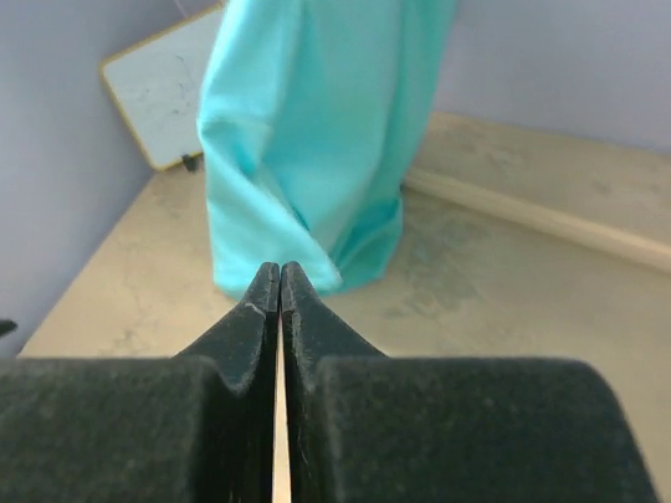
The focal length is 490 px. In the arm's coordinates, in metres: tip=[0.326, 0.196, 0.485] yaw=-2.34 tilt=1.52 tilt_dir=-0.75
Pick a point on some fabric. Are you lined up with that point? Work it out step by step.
Fabric: pixel (318, 87)
Where the gripper would land if lowered vertically: (438, 476)
Offset right in the picture ≈ -0.013 m
Offset up in the picture ≈ 0.222 m
Picture right, in the arm's axes = (cos(yaw), sin(yaw)) = (cos(-2.34), sin(-2.34)) = (-0.696, -0.718)
Picture up, in the arm's axes = (-sin(yaw), cos(yaw)) = (0.718, -0.696)
Move = offset right × picture right + offset up × picture up = -0.013 × (-0.696, -0.718) + 0.222 × (0.718, -0.696) = (0.168, -0.145) m
New position = tip + move = (0.326, 0.196) + (0.168, -0.145) = (0.494, 0.051) m
Distance to move = √(0.168² + (-0.145)²) = 0.222 m
Lined up (within 0.02 m)? 0.222 ≥ 0.02, so no
